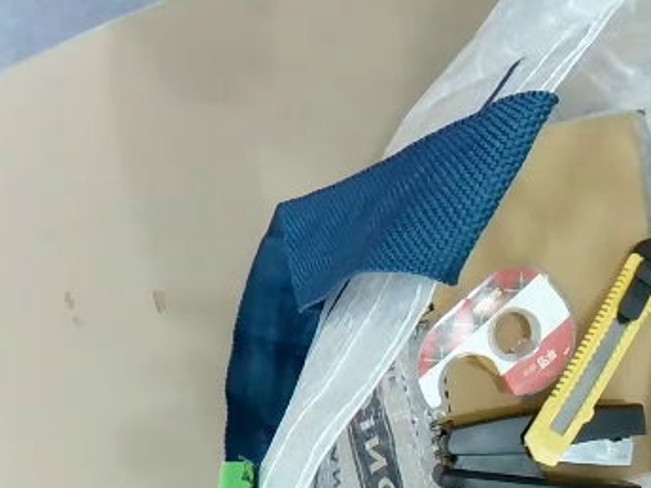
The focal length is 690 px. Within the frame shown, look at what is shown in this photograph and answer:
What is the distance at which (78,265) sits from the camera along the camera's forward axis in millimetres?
411

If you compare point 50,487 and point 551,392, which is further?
point 50,487

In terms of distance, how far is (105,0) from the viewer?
1.444 metres

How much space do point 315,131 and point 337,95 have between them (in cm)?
2.7

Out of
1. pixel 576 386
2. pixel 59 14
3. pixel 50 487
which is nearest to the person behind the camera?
pixel 576 386

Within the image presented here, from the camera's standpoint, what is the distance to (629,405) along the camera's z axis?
12.60 inches

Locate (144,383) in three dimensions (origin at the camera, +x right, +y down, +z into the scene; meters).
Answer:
(-0.109, 0.084, 0.399)

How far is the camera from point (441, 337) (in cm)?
33.4

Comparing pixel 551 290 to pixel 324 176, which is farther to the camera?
pixel 324 176

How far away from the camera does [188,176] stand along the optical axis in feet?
1.363

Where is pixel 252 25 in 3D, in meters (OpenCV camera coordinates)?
(-0.045, -0.141, 0.426)

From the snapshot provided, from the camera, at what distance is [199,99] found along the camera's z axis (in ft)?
1.384

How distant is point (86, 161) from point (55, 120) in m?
0.039

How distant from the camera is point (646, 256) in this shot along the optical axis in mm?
323

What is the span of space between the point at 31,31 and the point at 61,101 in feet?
3.965

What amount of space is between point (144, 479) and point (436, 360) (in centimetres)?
19.5

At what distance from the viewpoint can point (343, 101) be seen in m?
0.417

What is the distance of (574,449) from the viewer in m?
0.320

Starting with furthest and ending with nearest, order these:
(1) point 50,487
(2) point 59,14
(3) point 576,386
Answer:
(2) point 59,14 → (1) point 50,487 → (3) point 576,386

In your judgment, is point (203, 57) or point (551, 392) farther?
point (203, 57)

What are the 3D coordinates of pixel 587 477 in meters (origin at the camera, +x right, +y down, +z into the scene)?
(0.137, 0.117, 0.322)

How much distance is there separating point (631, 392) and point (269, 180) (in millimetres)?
239

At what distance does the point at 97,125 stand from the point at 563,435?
33.2cm
